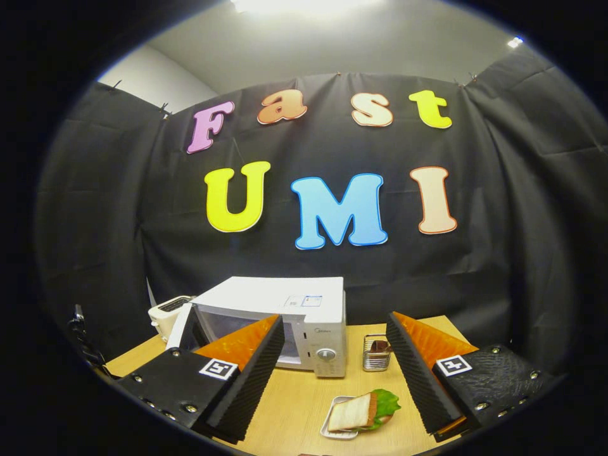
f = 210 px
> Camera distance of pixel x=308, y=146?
about 29.6 inches
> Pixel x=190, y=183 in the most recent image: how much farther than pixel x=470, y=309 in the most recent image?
about 10.2 inches
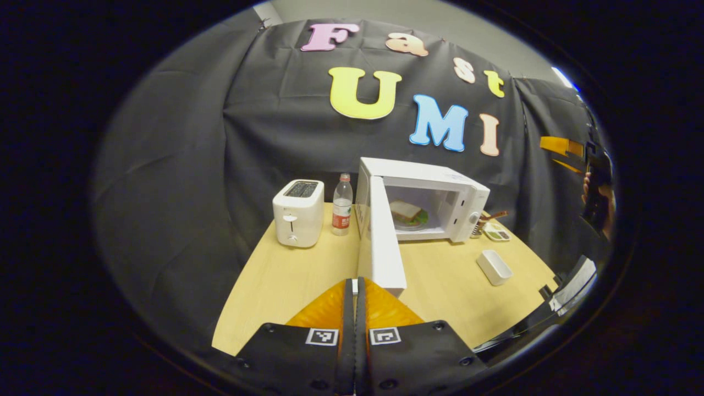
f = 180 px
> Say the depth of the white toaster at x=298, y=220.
about 18.6 inches
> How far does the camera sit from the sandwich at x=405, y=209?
about 26.6 inches
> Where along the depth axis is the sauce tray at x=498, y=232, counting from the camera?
about 25.9 inches
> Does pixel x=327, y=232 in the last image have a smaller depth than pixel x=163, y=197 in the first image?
yes
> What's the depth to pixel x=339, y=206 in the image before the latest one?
about 29.2 inches
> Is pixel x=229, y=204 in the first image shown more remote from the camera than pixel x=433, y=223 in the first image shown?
yes
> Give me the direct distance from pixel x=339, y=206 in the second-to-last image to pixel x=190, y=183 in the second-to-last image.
about 27.0 inches
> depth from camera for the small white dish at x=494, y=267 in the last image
about 15.4 inches
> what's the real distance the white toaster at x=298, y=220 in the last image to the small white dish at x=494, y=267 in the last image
about 25.2 inches
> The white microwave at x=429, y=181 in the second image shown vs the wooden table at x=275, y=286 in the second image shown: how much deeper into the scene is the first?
about 5.0 inches
